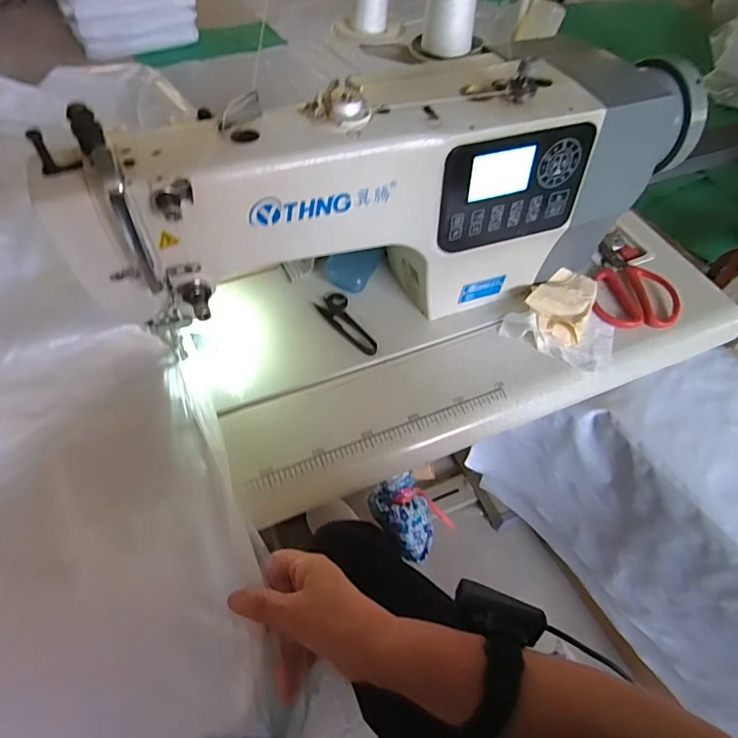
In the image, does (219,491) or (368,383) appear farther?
(368,383)

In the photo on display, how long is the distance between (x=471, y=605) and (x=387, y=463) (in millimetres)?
144

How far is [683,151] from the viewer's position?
0.515 metres

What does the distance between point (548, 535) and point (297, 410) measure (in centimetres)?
72.5

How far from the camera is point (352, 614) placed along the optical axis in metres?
0.364

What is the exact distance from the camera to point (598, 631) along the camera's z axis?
104.9cm

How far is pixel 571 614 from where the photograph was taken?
3.577 feet

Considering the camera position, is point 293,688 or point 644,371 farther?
point 644,371

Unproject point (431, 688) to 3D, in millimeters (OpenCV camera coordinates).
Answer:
(44, 227, 348)

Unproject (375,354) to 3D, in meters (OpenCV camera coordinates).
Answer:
(0.008, -0.016, 0.540)

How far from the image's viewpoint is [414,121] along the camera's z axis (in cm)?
39.9

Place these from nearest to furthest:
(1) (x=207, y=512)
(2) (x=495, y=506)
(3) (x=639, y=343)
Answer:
(1) (x=207, y=512) → (3) (x=639, y=343) → (2) (x=495, y=506)

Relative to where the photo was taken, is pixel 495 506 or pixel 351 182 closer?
pixel 351 182

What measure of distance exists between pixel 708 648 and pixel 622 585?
142 mm

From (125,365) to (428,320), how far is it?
13.11 inches

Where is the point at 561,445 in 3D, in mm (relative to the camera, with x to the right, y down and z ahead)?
(341, 135, 868)

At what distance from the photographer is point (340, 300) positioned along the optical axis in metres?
0.585

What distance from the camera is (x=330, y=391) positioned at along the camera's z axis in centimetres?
51.7

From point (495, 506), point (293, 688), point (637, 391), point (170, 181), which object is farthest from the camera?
point (495, 506)

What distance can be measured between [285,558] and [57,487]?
216mm

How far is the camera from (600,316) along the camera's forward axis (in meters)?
0.590

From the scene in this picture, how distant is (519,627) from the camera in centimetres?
38.4

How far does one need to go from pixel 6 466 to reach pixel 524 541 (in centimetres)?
104.2
